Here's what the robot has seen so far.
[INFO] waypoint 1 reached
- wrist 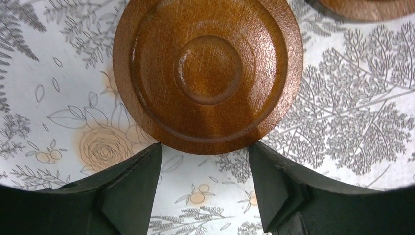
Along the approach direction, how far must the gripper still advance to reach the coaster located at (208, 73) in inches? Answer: 0.7 inches
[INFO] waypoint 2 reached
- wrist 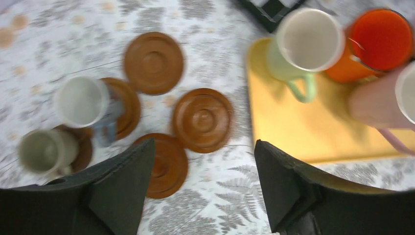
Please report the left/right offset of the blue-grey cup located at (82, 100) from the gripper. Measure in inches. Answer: left by 7.3 inches
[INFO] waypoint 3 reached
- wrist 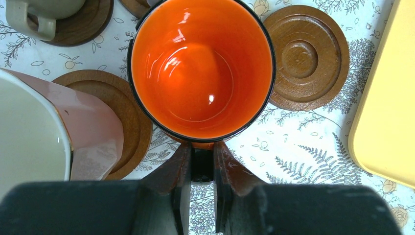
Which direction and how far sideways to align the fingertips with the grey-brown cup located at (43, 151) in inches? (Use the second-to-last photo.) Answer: left by 10.4 inches
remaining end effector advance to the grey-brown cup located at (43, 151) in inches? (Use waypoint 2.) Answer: 3.8 inches
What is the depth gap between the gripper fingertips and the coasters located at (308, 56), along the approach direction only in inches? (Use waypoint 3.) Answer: 4.5 inches
